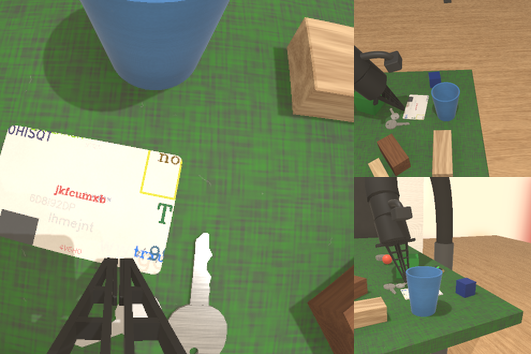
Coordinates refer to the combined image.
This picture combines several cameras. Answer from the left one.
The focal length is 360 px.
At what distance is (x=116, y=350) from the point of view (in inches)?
5.61

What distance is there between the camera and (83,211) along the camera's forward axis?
0.503 feet

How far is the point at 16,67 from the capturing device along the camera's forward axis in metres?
0.17

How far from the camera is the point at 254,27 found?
181 millimetres

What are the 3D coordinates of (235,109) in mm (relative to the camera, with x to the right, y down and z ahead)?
(29, -32, 169)

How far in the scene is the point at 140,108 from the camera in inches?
6.54

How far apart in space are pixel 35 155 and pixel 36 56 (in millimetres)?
56

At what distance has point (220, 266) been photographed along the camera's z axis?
0.15 metres

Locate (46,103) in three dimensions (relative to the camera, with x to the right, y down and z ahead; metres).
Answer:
(-0.063, -0.036, 0.164)

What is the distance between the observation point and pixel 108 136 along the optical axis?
162mm

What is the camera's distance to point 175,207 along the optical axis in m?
0.16
